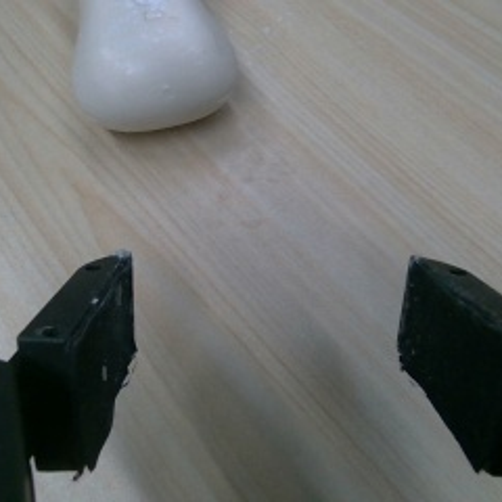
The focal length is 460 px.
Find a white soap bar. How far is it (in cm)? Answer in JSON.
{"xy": [153, 61], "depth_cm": 13.2}
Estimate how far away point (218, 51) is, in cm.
13.7
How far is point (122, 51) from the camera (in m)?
0.132
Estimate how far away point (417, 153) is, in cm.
15.6
